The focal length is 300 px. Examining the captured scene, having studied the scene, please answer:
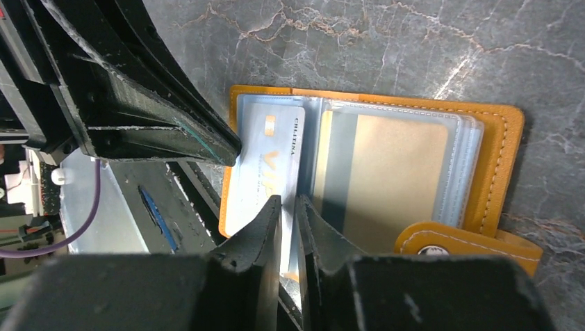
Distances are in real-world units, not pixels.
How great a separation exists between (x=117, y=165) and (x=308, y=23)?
339 millimetres

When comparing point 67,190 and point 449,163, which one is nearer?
point 449,163

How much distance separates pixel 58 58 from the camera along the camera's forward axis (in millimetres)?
133

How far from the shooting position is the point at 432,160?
0.347 feet

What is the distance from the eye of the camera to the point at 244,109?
0.584ft

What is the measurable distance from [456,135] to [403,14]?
53 millimetres

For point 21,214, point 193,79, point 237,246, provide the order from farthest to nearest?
point 21,214
point 193,79
point 237,246

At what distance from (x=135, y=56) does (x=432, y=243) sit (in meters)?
0.155

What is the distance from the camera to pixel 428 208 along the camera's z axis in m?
0.108

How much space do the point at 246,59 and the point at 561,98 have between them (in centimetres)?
15.4

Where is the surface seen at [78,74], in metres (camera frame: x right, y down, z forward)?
(-0.105, -0.045, 0.144)

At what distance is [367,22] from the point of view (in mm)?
128

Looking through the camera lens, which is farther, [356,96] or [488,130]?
[356,96]

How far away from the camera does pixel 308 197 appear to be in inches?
5.82

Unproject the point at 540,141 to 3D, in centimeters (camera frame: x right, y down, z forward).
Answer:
(7.6, -0.7, 9.1)

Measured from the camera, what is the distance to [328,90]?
14.5 centimetres

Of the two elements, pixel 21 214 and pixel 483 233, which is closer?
pixel 483 233

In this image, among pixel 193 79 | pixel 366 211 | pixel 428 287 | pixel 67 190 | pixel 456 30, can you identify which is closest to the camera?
pixel 428 287

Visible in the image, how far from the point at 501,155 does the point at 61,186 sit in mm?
922

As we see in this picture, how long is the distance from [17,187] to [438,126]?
146.8cm

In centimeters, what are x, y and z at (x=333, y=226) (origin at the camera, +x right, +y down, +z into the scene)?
(1.9, 2.8, 13.8)

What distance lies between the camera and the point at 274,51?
0.169m

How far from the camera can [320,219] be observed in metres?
0.106
